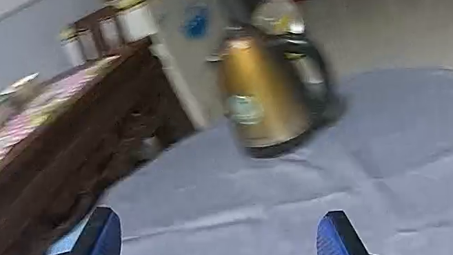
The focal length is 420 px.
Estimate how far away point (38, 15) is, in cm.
219.8
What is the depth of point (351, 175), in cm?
59.0
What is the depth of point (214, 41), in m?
2.640
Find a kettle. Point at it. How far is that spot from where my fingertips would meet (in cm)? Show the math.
Where the fingertips would meet: pixel (217, 221), depth ≈ 12.9 cm
Kettle: pixel (274, 108), depth ≈ 70.7 cm
Ahead = object depth - fingertip depth = 70.7 - 12.9 = 57.8 cm
Right of the fingertips ≈ 9.9 cm
Down from the fingertips ≈ -3.1 cm
Straight-line distance = sqrt(ahead^2 + right^2 + down^2) = sqrt(57.8^2 + 9.9^2 + (-3.1)^2) = 58.7 cm
